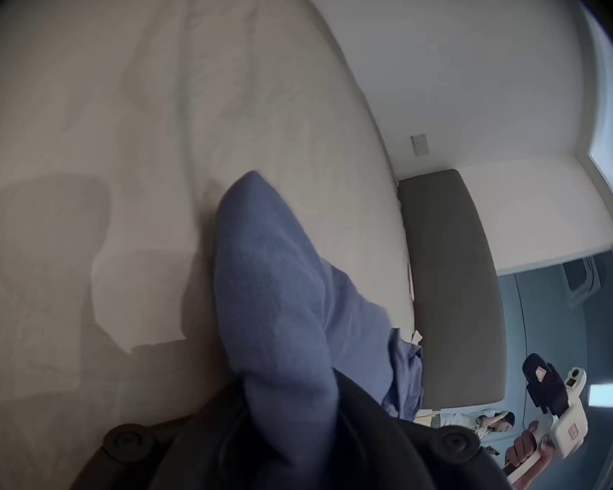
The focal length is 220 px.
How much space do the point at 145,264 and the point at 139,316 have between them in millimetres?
19

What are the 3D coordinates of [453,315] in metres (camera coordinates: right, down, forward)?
(0.737, 0.330, 0.871)

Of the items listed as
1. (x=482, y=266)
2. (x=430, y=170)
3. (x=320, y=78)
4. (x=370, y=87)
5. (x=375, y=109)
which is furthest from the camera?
(x=430, y=170)

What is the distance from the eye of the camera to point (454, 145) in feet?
3.891

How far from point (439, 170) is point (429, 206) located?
0.337 meters

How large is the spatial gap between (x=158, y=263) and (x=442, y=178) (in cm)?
162.8

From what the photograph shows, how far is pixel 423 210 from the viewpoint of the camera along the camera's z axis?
124.5 centimetres

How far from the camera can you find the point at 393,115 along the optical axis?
1123mm

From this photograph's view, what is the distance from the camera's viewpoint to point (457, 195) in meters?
1.149

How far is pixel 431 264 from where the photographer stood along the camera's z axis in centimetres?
106.2

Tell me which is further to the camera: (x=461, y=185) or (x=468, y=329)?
(x=461, y=185)

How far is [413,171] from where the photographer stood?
145.7cm

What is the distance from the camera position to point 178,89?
81 mm

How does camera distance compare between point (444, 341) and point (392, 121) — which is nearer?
point (444, 341)

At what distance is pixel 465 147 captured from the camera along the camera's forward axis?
1163 mm

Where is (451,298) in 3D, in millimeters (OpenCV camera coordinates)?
(740, 253, 917)

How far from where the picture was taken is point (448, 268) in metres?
0.997

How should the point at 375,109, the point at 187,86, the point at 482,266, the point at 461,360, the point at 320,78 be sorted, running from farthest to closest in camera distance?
the point at 375,109 > the point at 482,266 > the point at 461,360 > the point at 320,78 > the point at 187,86

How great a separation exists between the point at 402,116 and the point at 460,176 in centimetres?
55.7

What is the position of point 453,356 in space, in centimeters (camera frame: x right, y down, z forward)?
(70.8, 50.5, 77.6)

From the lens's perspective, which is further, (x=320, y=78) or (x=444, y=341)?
(x=444, y=341)

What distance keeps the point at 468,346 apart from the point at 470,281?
1.074 ft

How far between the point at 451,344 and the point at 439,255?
1.565 ft
